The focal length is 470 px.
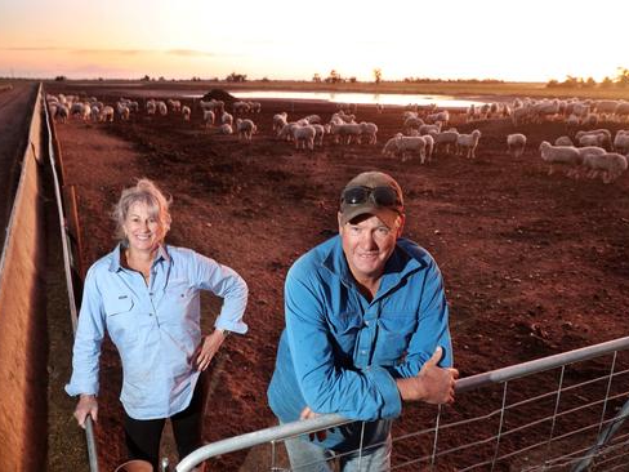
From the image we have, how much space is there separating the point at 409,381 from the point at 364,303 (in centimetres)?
36

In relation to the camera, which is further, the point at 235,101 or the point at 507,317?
the point at 235,101

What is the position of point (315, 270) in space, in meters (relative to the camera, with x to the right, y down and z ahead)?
(0.00, 0.14, 1.90)

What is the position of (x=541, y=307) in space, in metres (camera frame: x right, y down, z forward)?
(3.30, 1.04, 6.66)

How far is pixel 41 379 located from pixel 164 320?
2745mm

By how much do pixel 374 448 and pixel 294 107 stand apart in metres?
49.4

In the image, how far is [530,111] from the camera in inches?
1397

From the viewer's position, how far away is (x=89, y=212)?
10536 mm

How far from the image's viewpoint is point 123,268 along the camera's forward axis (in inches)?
102

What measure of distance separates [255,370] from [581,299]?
16.5 ft

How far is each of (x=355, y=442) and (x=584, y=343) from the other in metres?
4.70

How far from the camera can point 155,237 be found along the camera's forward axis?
2.63 m

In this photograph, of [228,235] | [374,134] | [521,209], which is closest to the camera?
[228,235]

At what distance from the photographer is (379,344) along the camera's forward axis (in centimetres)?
202

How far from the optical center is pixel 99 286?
2587mm

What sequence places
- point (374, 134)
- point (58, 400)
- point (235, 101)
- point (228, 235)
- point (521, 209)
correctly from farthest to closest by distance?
point (235, 101) > point (374, 134) > point (521, 209) > point (228, 235) > point (58, 400)

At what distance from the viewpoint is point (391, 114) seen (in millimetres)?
42786

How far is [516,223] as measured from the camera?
10660mm

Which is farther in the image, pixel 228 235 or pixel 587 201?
pixel 587 201

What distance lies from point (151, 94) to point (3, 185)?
216ft

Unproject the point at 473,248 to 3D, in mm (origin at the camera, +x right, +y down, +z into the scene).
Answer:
(3123, 239, 9075)

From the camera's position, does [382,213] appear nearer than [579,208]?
Yes

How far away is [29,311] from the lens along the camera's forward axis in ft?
16.8
